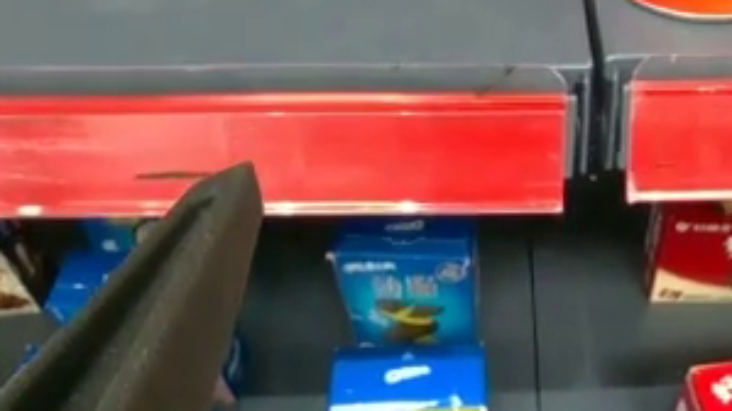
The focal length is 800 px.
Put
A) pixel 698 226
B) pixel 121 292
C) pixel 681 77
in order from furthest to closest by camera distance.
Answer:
1. pixel 698 226
2. pixel 681 77
3. pixel 121 292

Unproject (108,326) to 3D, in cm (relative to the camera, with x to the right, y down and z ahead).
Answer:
(-2.8, 1.3, 9.5)

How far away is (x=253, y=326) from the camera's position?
0.70 metres

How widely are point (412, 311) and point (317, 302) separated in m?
0.12

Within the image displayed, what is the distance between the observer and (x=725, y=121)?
250 mm

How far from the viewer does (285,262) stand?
742 mm

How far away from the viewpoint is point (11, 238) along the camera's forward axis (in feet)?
2.35

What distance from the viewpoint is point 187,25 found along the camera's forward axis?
0.971 ft

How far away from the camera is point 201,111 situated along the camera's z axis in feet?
0.91

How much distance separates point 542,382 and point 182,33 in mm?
461

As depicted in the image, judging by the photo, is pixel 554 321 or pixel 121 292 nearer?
pixel 121 292

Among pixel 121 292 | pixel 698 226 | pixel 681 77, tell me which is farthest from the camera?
pixel 698 226

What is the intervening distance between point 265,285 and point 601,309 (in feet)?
0.96

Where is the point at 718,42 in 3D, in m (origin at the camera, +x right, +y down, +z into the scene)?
(0.118, -0.055, 0.254)

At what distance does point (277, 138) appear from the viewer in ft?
0.91

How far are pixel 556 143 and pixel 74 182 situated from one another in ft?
0.54

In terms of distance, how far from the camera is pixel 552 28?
27.2 cm

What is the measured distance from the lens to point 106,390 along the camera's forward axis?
3.52 inches

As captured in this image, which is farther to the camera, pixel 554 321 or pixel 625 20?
pixel 554 321

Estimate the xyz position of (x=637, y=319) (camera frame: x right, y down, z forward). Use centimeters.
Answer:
(23.5, 9.9, 66.9)

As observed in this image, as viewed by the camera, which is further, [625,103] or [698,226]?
[698,226]

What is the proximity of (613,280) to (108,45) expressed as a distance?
52.0 centimetres

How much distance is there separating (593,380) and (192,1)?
1.550 ft
